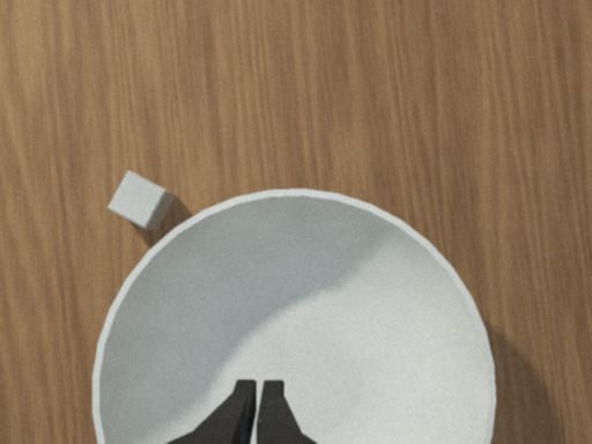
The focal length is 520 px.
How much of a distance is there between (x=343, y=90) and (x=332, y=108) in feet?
0.04

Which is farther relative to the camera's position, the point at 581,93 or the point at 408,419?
the point at 581,93

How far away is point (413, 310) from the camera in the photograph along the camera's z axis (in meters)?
0.25

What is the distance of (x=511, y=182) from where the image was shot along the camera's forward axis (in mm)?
273

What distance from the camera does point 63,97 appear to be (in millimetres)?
277

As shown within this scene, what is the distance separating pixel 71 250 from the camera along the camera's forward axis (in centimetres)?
27.2

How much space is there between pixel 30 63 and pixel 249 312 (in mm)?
179

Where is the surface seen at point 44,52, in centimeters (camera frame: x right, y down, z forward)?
(-13.6, -9.2, 27.9)

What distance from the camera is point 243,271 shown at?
26.1 cm

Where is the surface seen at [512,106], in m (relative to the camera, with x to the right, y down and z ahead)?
(0.116, -0.061, 0.275)

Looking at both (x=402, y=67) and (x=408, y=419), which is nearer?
(x=408, y=419)

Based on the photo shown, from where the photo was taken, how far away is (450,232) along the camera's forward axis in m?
0.27

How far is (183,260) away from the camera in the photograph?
242 mm

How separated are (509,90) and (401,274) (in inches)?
4.66

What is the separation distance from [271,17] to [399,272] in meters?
0.15

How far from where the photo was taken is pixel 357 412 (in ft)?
0.86
